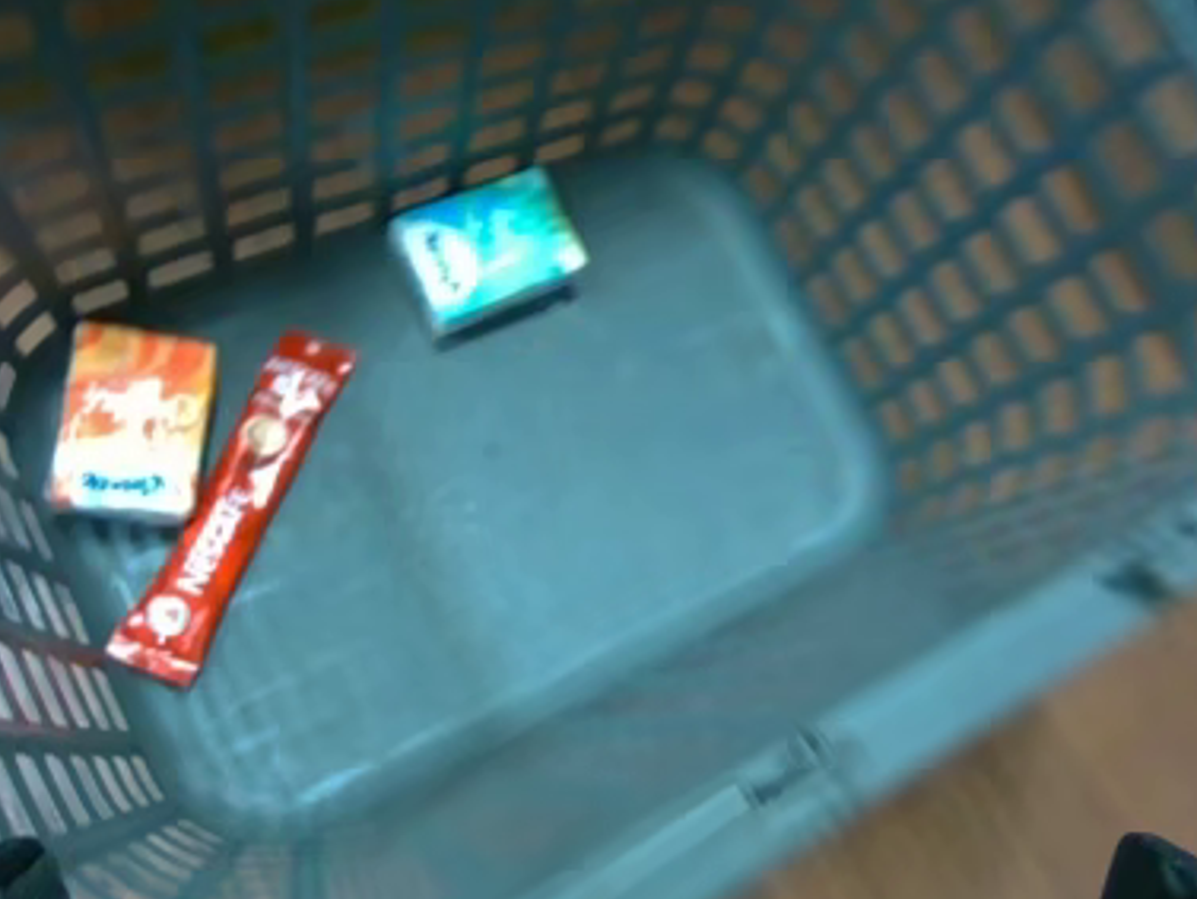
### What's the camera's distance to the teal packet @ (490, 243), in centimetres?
Roughly 45.3 cm

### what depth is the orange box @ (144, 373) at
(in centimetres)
Roughly 40.3 cm

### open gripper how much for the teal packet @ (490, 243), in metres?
Roughly 0.076 m

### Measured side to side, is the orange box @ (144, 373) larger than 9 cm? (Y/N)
N

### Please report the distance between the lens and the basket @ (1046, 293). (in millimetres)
Roughly 387 mm

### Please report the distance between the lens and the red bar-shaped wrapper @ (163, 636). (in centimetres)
Roughly 39.5 cm

